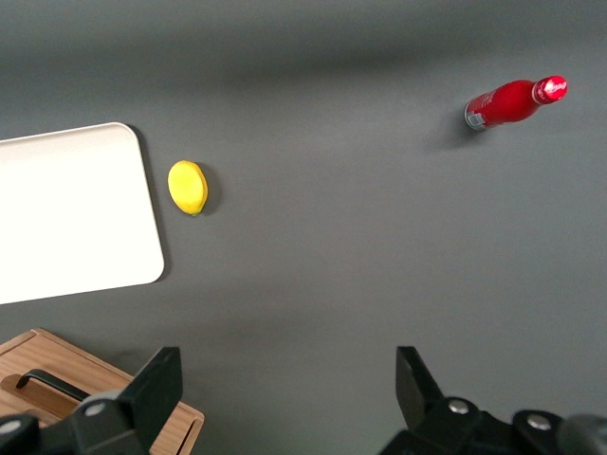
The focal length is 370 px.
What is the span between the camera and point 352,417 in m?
0.673

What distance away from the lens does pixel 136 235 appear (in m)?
0.616

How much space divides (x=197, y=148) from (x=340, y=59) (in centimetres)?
26.9

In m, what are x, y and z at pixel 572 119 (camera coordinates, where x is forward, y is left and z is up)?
(0.588, -0.430, 0.176)

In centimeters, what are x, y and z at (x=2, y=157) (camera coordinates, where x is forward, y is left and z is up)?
(59.5, 50.3, 11.6)

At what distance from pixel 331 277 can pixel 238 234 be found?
175mm

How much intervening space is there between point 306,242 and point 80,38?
483mm

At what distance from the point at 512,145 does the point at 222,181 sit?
480 millimetres

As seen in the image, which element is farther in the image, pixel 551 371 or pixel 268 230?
pixel 551 371

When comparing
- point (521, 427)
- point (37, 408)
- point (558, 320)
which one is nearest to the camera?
point (521, 427)

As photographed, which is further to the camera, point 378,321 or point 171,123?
point 378,321

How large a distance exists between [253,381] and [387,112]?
524mm

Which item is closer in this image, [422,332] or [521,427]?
[521,427]

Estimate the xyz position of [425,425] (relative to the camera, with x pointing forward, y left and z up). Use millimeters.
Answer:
(88, -29, -48)

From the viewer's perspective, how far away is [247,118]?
1.931 feet

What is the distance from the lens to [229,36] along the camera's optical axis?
56.9cm

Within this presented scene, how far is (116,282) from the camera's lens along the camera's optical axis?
24.76 inches

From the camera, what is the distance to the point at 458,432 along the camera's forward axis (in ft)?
0.278

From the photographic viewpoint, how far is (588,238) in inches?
24.36

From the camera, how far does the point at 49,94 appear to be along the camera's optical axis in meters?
0.582

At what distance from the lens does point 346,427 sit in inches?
26.64

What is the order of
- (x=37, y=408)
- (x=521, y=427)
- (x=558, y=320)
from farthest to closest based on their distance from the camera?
(x=558, y=320)
(x=37, y=408)
(x=521, y=427)

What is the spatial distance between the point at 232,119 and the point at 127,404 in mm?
538
